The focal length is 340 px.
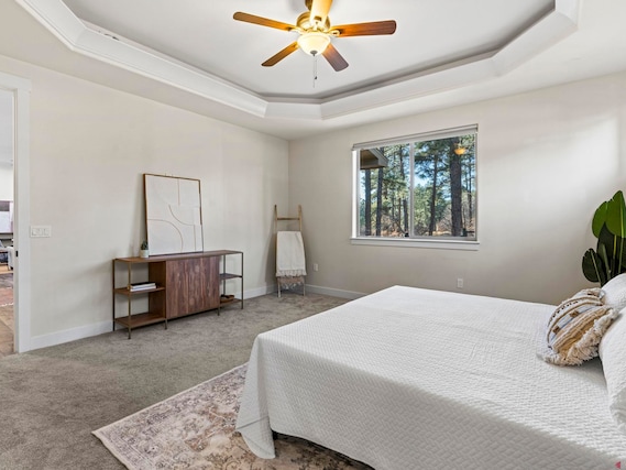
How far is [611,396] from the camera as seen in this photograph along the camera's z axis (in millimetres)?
1136

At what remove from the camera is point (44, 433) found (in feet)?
5.97

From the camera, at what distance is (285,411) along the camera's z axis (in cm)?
162

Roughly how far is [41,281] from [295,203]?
365 centimetres

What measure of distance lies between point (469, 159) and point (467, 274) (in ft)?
4.69

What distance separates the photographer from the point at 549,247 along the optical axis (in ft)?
12.1

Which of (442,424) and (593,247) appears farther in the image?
(593,247)

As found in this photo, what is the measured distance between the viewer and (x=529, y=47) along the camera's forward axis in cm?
293

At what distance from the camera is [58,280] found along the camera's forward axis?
127 inches

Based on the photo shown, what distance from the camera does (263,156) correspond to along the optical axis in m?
5.42

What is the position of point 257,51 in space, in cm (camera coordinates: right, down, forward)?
(-54, -181, 332)

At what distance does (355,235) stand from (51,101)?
3955 millimetres

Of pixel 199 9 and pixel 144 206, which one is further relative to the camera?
pixel 144 206

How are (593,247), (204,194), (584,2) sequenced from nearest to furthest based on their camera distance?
(584,2) < (593,247) < (204,194)

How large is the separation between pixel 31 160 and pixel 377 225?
4122mm

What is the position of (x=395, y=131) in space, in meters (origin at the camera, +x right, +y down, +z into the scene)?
(1.13, -1.42, 4.70)

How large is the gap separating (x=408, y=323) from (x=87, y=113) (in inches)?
143

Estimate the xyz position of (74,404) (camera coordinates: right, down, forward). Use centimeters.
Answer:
(-152, 108, 212)

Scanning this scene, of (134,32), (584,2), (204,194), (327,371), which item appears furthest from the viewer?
(204,194)

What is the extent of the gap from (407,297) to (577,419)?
5.19 ft

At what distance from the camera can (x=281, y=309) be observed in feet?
14.8

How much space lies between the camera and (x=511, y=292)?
12.8ft

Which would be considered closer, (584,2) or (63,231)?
(584,2)
